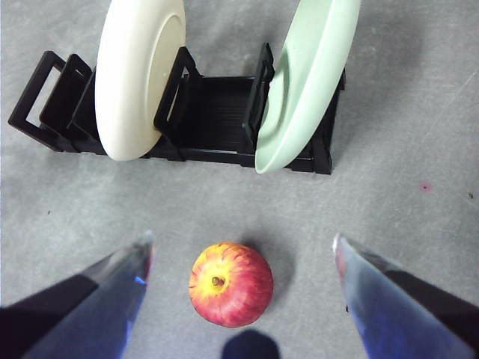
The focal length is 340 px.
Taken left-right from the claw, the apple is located 10 mm left.
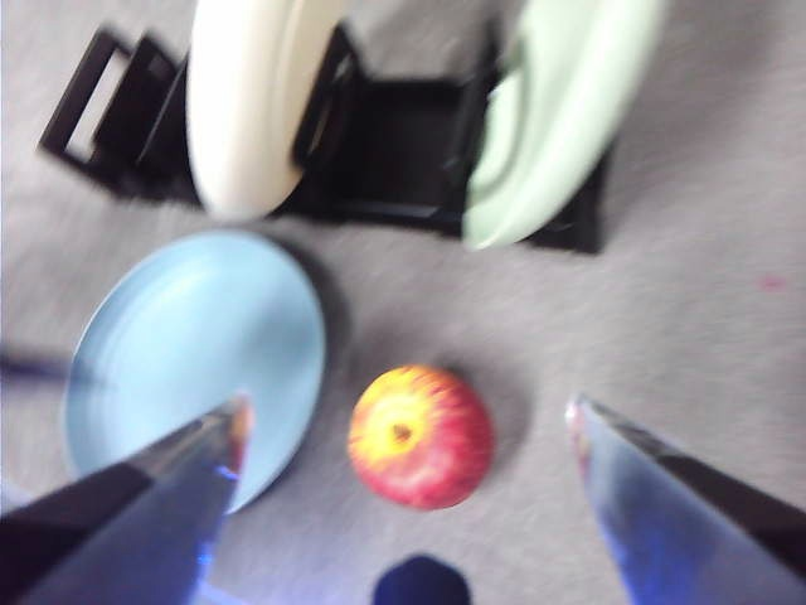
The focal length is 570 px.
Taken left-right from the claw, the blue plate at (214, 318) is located 140 mm left.
